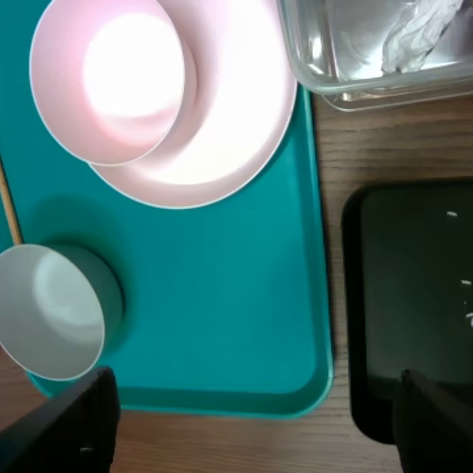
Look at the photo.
### Which way is the teal tray seen at <218, 264>, left or right of the gripper jaws?
left

### what sideways move puts the gripper in line with the black tray seen at <410, 247>? Measure in mm. Count right as positive.
+110

### Robot, how far forward along the gripper's pointing direction is the teal tray seen at <218, 264> from your fingertips? Measure in mm.
235

